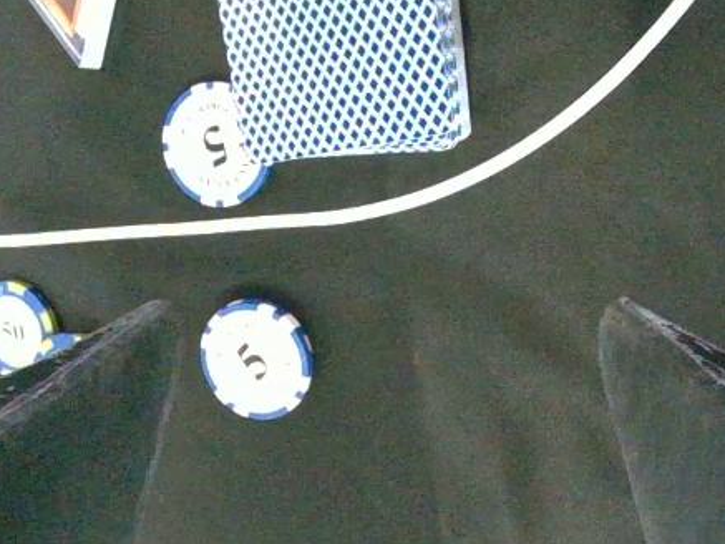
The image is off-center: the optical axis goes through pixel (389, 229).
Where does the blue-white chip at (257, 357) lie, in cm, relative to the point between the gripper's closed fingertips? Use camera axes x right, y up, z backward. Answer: (-4.2, -2.4, -8.5)
